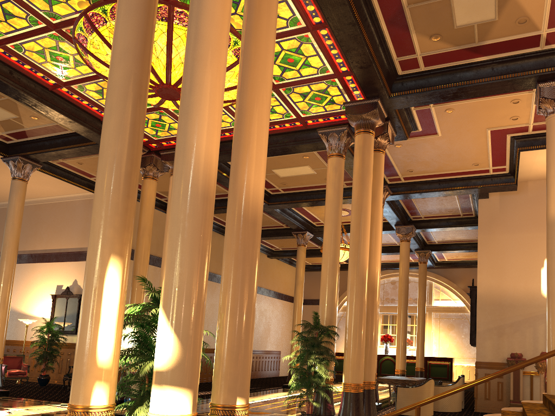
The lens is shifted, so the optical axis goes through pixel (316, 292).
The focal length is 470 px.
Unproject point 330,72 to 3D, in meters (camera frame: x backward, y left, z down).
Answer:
(-8.09, -0.22, -3.77)

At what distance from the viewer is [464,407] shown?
13.3 metres

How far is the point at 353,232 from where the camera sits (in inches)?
325

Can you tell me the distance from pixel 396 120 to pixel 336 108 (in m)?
1.21

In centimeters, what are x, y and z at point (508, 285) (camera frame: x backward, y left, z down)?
(-1278, -524, -17)

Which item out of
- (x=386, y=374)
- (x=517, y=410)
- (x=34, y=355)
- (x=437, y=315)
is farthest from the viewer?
(x=437, y=315)

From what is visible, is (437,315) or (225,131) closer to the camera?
(225,131)

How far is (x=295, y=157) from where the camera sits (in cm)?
1178

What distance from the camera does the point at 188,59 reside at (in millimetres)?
3857

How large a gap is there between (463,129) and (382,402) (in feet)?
25.7

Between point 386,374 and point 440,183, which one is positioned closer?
point 440,183

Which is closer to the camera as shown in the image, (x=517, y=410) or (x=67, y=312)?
(x=517, y=410)

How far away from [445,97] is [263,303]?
1601cm

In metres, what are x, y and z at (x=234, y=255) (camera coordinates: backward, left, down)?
(-4.41, 0.75, -0.34)

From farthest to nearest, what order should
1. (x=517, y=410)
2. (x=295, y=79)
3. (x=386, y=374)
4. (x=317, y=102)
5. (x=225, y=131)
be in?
(x=386, y=374), (x=225, y=131), (x=317, y=102), (x=295, y=79), (x=517, y=410)

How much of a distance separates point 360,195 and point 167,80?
12.0ft

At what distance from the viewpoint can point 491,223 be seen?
518 inches

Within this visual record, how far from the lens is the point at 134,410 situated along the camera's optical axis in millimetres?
4202

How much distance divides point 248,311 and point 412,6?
4.98 meters

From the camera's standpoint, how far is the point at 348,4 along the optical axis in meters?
6.09

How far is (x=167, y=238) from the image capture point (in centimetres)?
372

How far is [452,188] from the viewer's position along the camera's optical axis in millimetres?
12735

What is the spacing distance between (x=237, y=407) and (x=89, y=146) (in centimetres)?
921
